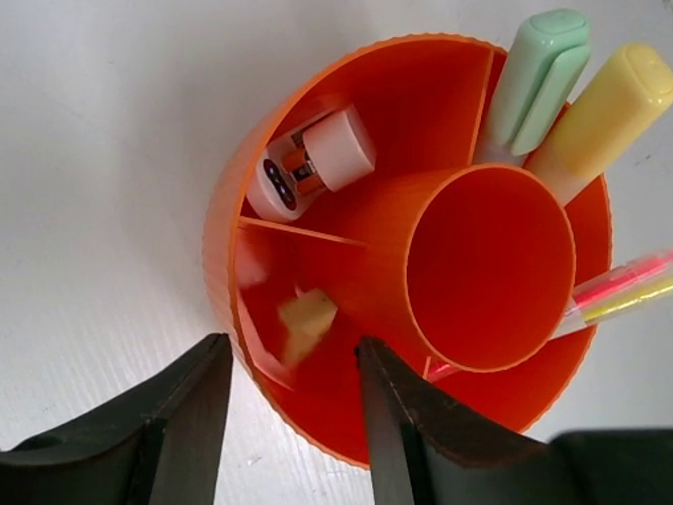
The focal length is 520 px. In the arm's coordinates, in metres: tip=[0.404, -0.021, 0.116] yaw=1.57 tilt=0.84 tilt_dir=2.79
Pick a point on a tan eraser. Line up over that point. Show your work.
Tan eraser: at (308, 322)
Spot straight below the gripper: (225, 295)
Offset right in the picture ≈ 0.019 m
Offset up in the picture ≈ -0.004 m
Picture right, in the arm's axes = (cos(yaw), sin(yaw)) = (cos(1.57), sin(1.57)) = (0.001, 1.000)
Picture up, in the arm's axes = (-sin(yaw), cos(yaw)) = (-1.000, 0.001)
Move = offset right × picture right + offset up × picture up = 0.019 × (0.001, 1.000) + (-0.004) × (-1.000, 0.001) = (0.004, 0.019) m
Goal = tip + move = (0.404, -0.021) + (0.004, 0.019) = (0.408, -0.002) m
Distance to move = √(0.004² + 0.019²) = 0.019 m
Lined up already (within 0.02 m)? 0.019 < 0.02, so yes
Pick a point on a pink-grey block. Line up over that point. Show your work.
Pink-grey block: at (311, 162)
Spot straight below the gripper: (225, 295)
Offset right in the picture ≈ 0.013 m
Offset up in the picture ≈ 0.053 m
Picture right, in the arm's axes = (cos(yaw), sin(yaw)) = (cos(1.57), sin(1.57)) = (0.001, 1.000)
Picture up, in the arm's axes = (-sin(yaw), cos(yaw)) = (-1.000, 0.001)
Move = offset right × picture right + offset up × picture up = 0.013 × (0.001, 1.000) + 0.053 × (-1.000, 0.001) = (-0.053, 0.013) m
Goal = tip + move = (0.404, -0.021) + (-0.053, 0.013) = (0.351, -0.008) m
Distance to move = √((-0.053)² + 0.013²) = 0.055 m
Lined up already (within 0.02 m)? 0.055 ≥ 0.02, so no
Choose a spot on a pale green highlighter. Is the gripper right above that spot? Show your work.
Pale green highlighter: at (533, 77)
Spot straight below the gripper: (225, 295)
Offset right in the picture ≈ 0.075 m
Offset up in the picture ≈ 0.077 m
Picture right, in the arm's axes = (cos(yaw), sin(yaw)) = (cos(1.57), sin(1.57)) = (0.001, 1.000)
Picture up, in the arm's axes = (-sin(yaw), cos(yaw)) = (-1.000, 0.001)
Move = offset right × picture right + offset up × picture up = 0.075 × (0.001, 1.000) + 0.077 × (-1.000, 0.001) = (-0.077, 0.075) m
Goal = tip + move = (0.404, -0.021) + (-0.077, 0.075) = (0.327, 0.054) m
Distance to move = √((-0.077)² + 0.075²) = 0.107 m
Lined up (within 0.02 m)? 0.107 ≥ 0.02, so no
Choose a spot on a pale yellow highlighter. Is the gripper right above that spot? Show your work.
Pale yellow highlighter: at (603, 117)
Spot straight below the gripper: (225, 295)
Offset right in the picture ≈ 0.094 m
Offset up in the picture ≈ 0.065 m
Picture right, in the arm's axes = (cos(yaw), sin(yaw)) = (cos(1.57), sin(1.57)) = (0.001, 1.000)
Picture up, in the arm's axes = (-sin(yaw), cos(yaw)) = (-1.000, 0.001)
Move = offset right × picture right + offset up × picture up = 0.094 × (0.001, 1.000) + 0.065 × (-1.000, 0.001) = (-0.065, 0.094) m
Goal = tip + move = (0.404, -0.021) + (-0.065, 0.094) = (0.339, 0.073) m
Distance to move = √((-0.065)² + 0.094²) = 0.114 m
Lined up (within 0.02 m)? 0.114 ≥ 0.02, so no
